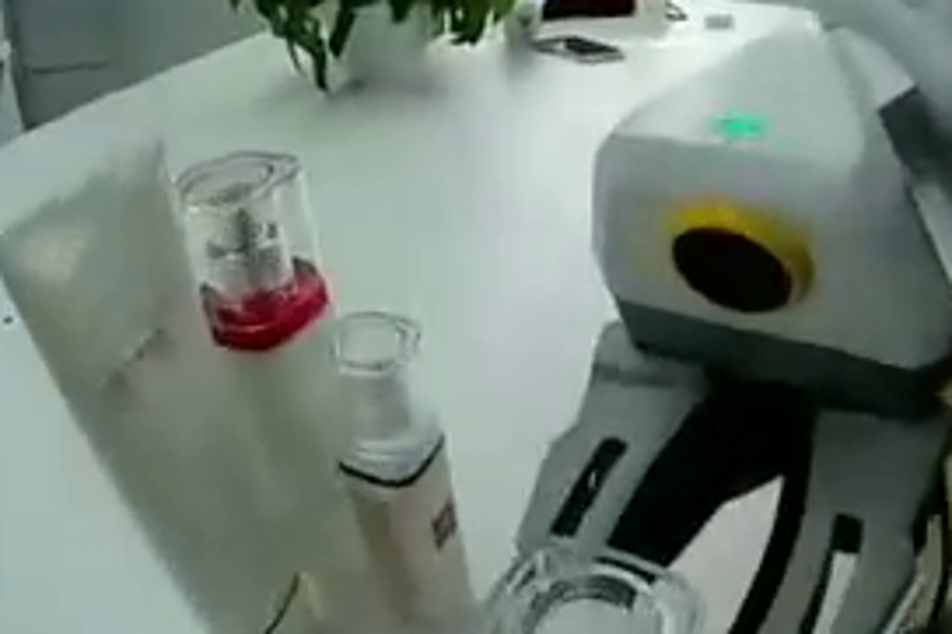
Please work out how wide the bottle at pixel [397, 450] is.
3.1 centimetres.

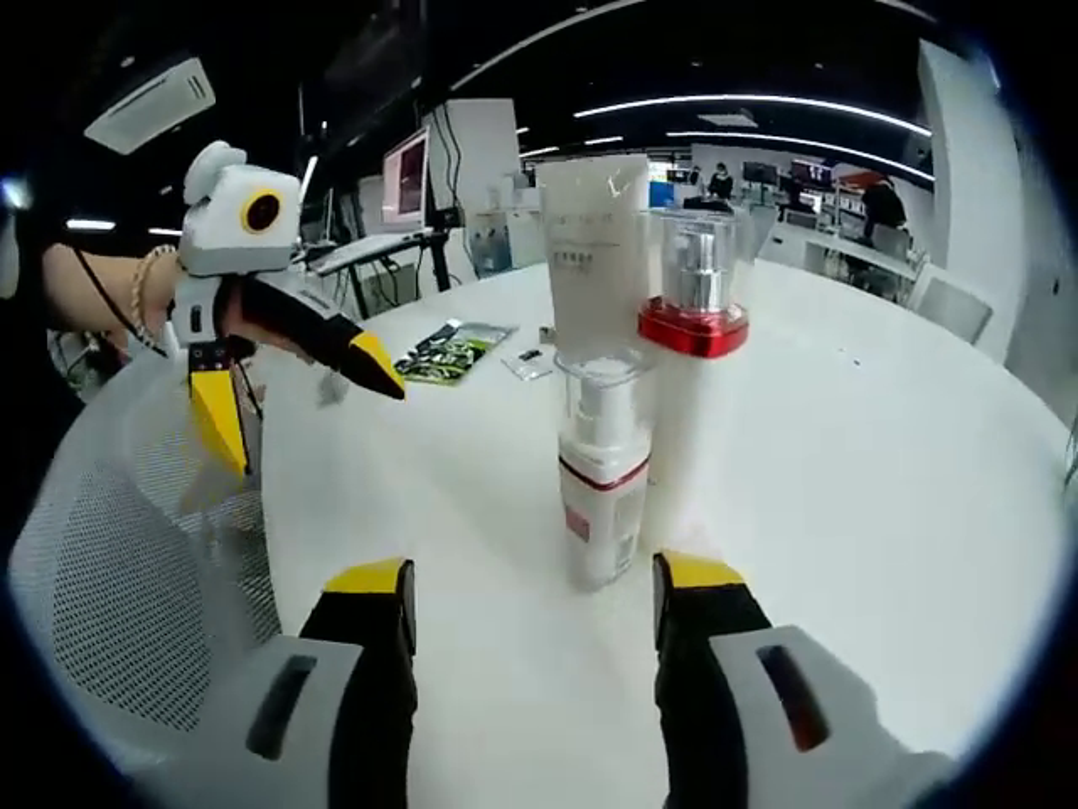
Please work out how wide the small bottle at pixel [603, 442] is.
3.2 centimetres.

